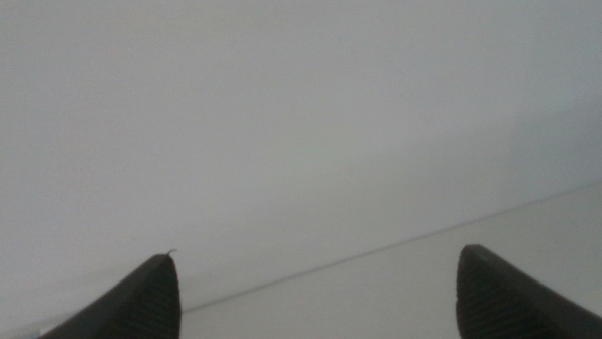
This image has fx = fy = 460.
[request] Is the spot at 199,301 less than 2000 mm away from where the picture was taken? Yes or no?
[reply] Yes.
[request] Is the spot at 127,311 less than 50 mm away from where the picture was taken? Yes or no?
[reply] No.
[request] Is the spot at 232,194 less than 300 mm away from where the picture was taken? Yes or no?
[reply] No.
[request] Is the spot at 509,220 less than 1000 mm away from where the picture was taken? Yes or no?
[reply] Yes.
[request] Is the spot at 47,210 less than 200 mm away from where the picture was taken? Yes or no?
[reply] No.
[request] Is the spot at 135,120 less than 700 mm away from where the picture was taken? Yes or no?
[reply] Yes.
